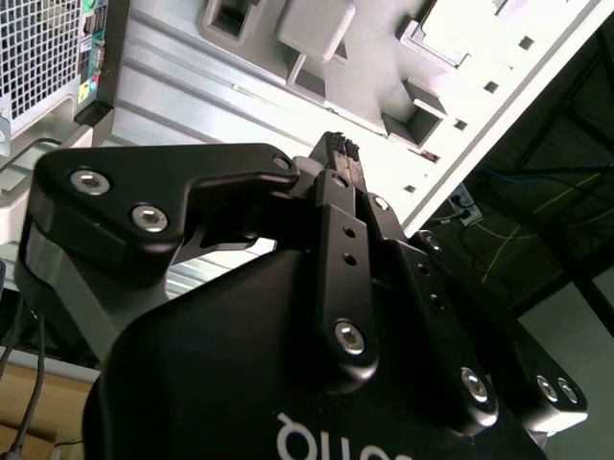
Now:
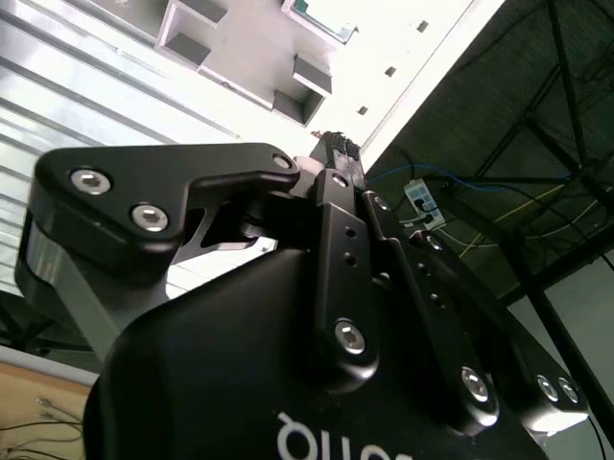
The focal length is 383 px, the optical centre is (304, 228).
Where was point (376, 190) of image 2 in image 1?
hidden
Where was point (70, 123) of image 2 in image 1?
hidden
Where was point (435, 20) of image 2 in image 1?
[539, 38]
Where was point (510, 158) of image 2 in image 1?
[548, 148]
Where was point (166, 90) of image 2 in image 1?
[278, 119]
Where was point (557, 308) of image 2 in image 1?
[609, 295]
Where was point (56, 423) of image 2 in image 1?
hidden
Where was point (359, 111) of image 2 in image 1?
[456, 126]
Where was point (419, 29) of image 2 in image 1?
[523, 46]
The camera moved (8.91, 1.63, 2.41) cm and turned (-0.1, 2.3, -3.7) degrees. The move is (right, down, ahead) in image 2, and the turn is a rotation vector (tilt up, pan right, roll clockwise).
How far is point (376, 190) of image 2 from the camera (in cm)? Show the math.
Match in image 1: hidden, so can't triangulate
Depth ≈ 136.3 cm
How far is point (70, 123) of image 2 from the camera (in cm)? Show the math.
Match in image 1: hidden, so can't triangulate
Depth ≈ 35.1 cm
